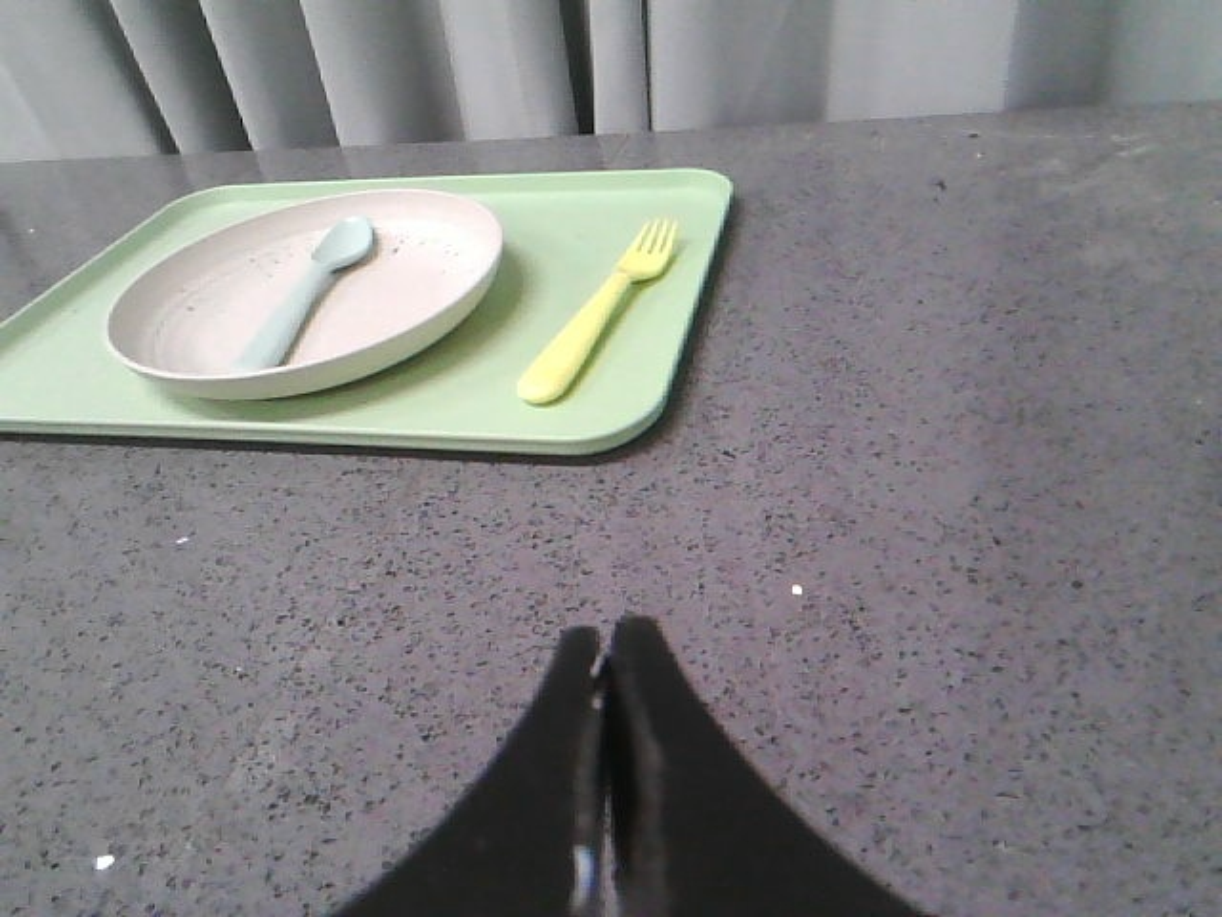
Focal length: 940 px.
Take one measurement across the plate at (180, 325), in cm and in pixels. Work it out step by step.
Actual size: about 18.8 cm
Opposite edges: (112, 349), (501, 245)
Apparent size = sqrt((501 - 112)^2 + (349 - 245)^2) = 403 px
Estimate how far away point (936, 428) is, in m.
0.354
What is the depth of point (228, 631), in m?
0.320
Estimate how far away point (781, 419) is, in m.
0.372
